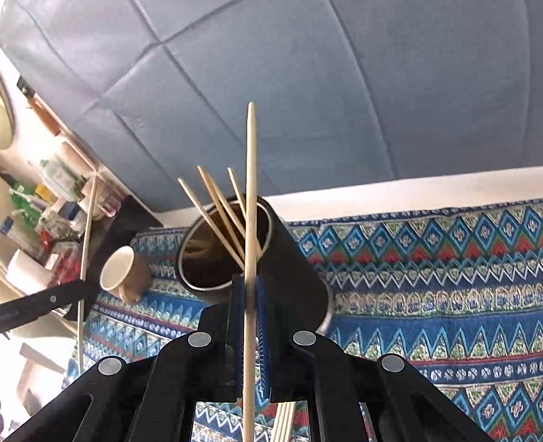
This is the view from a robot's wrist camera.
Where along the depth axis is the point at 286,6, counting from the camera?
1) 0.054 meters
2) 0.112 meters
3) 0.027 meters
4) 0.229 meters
4
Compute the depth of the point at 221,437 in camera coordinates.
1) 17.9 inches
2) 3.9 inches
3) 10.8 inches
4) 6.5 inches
3
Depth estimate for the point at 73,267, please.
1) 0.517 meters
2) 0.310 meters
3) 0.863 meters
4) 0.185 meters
1
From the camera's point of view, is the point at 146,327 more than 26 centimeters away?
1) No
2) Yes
2
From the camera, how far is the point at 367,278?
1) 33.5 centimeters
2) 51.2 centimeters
1
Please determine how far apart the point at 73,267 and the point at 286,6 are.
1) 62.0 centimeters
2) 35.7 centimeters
1
